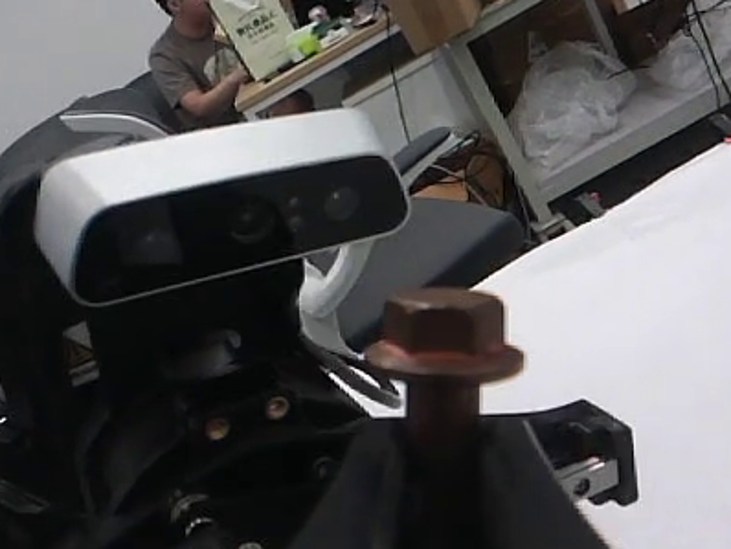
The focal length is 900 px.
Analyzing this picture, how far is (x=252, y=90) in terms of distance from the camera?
2.892 m

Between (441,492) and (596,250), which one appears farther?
(596,250)

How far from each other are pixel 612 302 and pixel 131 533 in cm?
45.4

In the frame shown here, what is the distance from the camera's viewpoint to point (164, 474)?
0.588 feet

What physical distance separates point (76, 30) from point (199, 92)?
0.644m

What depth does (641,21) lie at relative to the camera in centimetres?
253.8

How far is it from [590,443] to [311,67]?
8.849 feet

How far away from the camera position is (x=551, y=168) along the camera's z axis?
7.785ft

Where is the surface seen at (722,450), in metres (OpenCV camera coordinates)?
(0.166, 0.082, 0.411)

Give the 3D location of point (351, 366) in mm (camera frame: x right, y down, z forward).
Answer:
(-3, 19, 190)

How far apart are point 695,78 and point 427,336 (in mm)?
2417

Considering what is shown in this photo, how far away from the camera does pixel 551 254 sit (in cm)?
68.9

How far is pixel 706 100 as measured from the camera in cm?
226.0

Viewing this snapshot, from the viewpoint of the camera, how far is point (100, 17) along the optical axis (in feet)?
12.096

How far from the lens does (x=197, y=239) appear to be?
164mm

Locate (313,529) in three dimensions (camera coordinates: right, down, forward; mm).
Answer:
(-5, 26, 92)

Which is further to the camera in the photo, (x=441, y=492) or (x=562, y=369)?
(x=562, y=369)

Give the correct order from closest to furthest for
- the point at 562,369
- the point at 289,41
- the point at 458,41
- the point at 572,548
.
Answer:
the point at 572,548 → the point at 562,369 → the point at 458,41 → the point at 289,41

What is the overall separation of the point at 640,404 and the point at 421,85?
2281 mm

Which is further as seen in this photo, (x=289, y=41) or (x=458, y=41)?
(x=289, y=41)

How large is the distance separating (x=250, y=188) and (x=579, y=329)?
1.467 ft

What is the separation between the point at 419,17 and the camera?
215.1cm

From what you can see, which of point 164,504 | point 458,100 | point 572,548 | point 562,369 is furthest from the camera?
point 458,100
